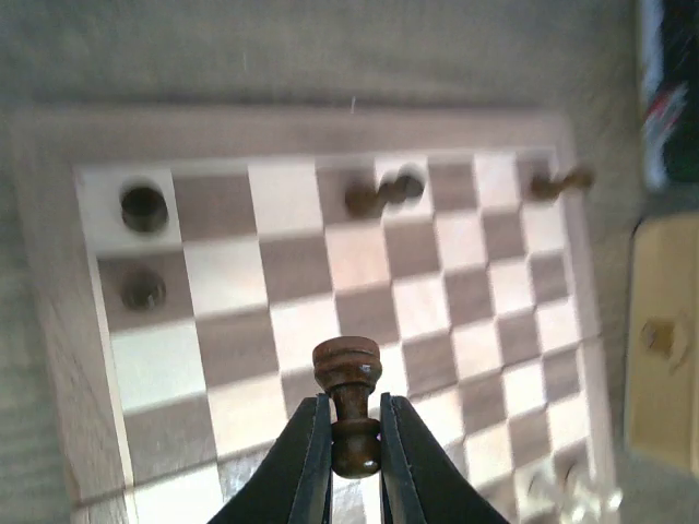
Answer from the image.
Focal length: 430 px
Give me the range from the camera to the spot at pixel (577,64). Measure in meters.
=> 0.31 meters
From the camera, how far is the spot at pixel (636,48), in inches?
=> 13 inches
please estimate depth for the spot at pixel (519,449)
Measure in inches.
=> 9 inches
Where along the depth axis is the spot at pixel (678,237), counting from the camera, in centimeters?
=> 30 centimeters
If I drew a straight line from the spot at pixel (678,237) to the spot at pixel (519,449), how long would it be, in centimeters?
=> 19 centimeters
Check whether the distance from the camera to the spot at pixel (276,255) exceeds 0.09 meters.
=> Yes
